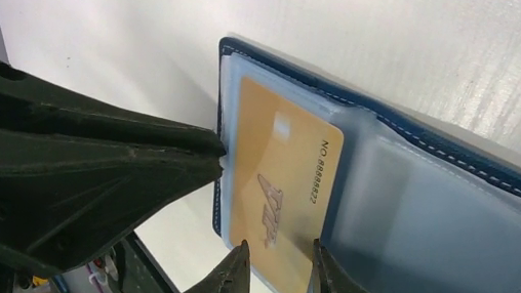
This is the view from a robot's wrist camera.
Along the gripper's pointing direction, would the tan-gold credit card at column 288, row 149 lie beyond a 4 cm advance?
No

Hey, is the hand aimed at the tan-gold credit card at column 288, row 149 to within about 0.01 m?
No

